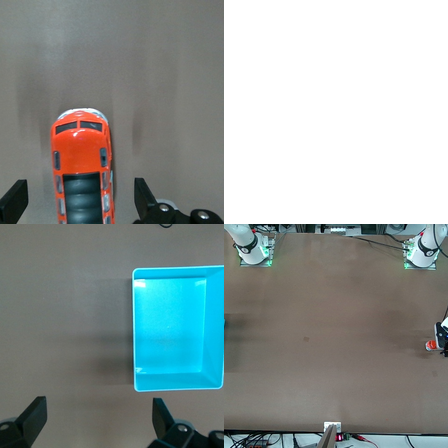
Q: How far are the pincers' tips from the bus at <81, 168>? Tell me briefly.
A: Around 1.6 inches, I'd say.
